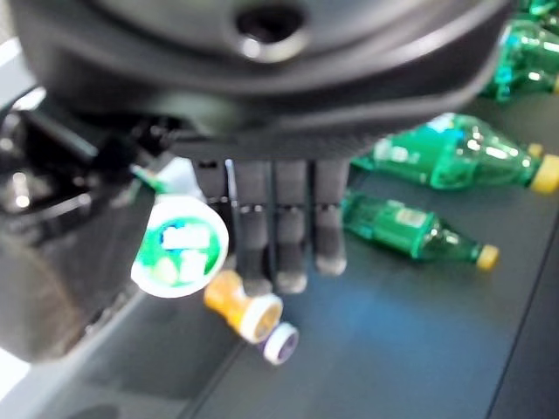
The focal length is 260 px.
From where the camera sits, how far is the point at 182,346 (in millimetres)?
356

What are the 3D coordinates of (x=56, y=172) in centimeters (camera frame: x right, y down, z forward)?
(-5.2, -1.1, 6.4)

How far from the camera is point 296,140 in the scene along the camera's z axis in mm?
63

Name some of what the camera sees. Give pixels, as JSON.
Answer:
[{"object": "green-and-white can", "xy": [179, 249]}]

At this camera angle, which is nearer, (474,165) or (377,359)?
(474,165)

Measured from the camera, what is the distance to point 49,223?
0.062 metres

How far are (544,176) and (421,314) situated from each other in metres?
0.233

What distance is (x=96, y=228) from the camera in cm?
7.2

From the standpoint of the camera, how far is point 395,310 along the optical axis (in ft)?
1.304

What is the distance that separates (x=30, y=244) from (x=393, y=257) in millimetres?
468

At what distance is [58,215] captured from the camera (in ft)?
0.207

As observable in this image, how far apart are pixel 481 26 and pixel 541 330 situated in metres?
0.481

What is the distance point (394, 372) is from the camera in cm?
35.2

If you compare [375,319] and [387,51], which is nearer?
[387,51]

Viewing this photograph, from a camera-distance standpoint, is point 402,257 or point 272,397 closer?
point 272,397

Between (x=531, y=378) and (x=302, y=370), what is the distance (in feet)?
0.944

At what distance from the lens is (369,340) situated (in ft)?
1.251

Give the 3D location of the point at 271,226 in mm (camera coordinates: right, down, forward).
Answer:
(-1, 5, 128)
